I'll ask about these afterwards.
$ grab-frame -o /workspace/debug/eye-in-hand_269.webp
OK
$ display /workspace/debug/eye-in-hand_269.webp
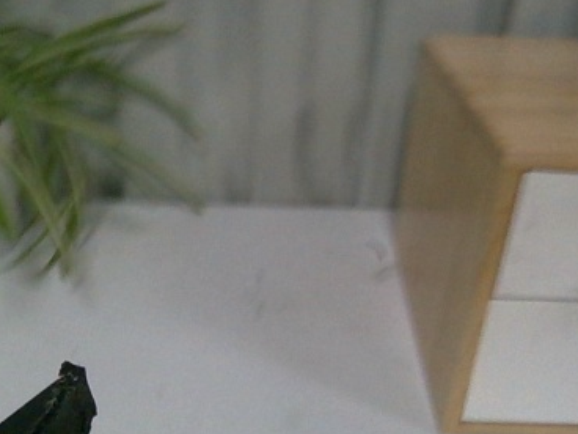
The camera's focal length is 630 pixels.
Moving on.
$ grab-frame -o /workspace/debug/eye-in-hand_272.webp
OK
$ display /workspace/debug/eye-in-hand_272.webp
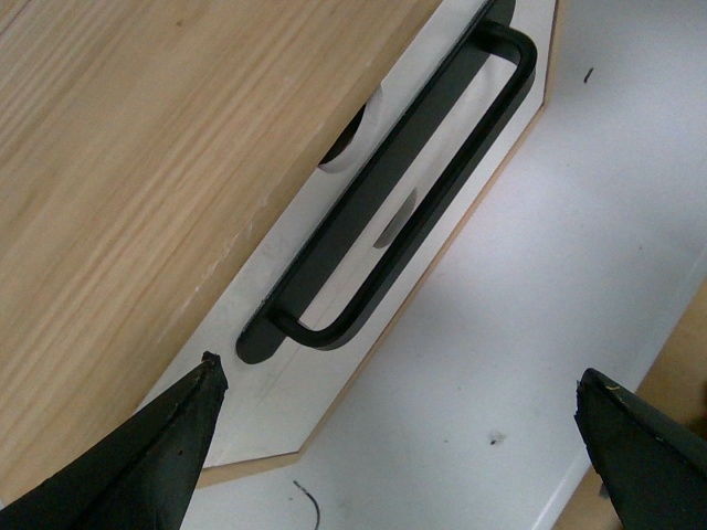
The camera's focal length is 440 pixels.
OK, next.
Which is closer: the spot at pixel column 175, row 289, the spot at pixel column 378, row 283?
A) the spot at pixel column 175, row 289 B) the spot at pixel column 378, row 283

A) the spot at pixel column 175, row 289

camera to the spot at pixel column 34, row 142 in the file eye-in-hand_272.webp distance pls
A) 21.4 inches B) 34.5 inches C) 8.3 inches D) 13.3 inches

C) 8.3 inches

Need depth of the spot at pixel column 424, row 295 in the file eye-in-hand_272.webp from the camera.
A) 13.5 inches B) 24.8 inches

A) 13.5 inches

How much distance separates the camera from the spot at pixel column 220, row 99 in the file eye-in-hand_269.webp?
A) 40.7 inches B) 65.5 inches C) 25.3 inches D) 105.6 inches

C) 25.3 inches

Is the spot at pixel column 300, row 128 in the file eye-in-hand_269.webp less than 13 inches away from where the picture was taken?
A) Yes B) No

B) No

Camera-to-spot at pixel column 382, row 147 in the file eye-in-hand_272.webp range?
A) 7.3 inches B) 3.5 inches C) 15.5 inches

A) 7.3 inches

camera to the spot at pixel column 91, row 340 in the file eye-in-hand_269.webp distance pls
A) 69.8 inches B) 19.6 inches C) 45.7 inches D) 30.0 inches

B) 19.6 inches

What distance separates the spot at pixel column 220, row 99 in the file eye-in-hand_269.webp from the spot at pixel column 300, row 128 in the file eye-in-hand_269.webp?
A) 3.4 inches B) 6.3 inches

A) 3.4 inches

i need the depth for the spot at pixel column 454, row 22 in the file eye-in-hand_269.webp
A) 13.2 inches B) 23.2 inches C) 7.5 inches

B) 23.2 inches

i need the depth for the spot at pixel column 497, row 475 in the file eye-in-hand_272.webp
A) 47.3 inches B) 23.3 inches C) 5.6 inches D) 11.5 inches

D) 11.5 inches

